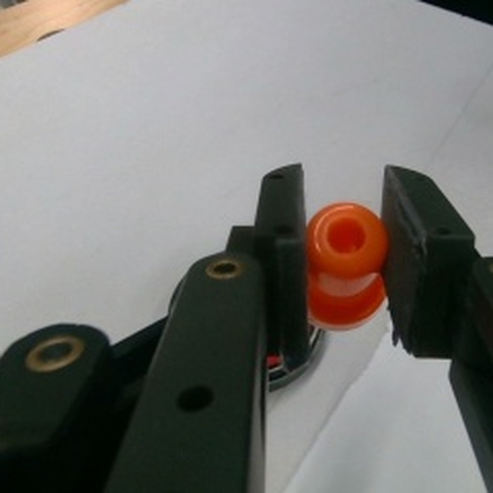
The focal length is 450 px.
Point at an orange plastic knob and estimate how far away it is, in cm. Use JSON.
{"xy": [346, 237], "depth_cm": 10.4}
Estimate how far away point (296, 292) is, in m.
0.08
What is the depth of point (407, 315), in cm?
8.7
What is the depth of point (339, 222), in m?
0.10
